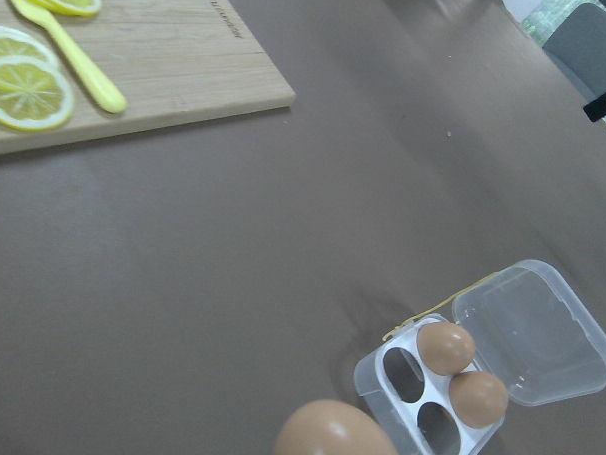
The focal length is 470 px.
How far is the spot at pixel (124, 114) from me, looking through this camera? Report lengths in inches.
14.5 in.
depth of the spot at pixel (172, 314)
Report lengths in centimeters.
31.7 cm.
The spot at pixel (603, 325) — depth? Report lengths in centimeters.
59.8 cm.
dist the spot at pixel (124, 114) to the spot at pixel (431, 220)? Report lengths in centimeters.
34.1 cm.
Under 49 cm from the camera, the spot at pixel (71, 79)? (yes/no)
Yes.
